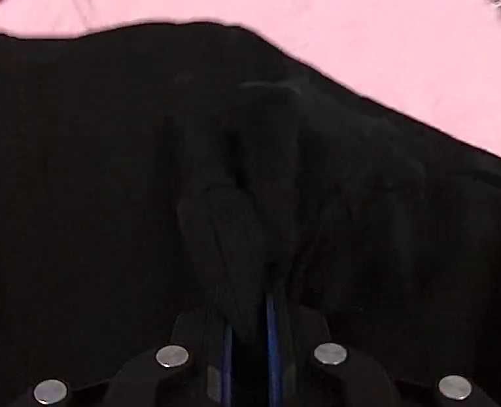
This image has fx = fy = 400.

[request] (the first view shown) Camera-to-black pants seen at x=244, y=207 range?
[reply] Its depth is about 13.6 centimetres.
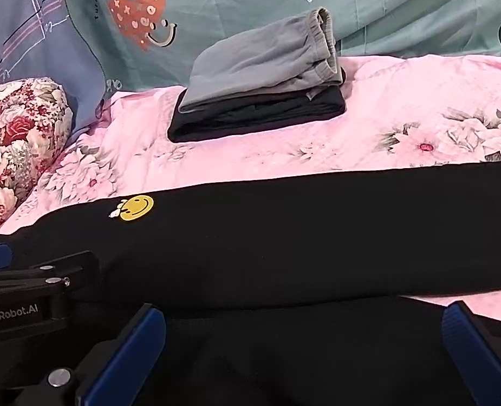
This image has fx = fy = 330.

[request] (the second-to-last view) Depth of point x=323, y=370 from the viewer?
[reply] The depth is 7.5 centimetres.
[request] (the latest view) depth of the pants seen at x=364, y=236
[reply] Approximately 23.9 centimetres.
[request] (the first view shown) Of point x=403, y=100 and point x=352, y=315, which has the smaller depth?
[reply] Point x=352, y=315 is in front.
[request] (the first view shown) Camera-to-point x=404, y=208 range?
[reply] 13.7 centimetres.
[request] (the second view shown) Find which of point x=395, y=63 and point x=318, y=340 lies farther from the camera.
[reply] Point x=395, y=63 is farther.
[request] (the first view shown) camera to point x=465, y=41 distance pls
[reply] The depth is 22.3 centimetres.
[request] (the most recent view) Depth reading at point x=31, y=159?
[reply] Around 54.1 centimetres.
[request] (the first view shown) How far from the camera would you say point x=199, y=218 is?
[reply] The camera is 13.8 centimetres from point x=199, y=218.
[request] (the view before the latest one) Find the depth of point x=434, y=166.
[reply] Estimated at 14.8 centimetres.
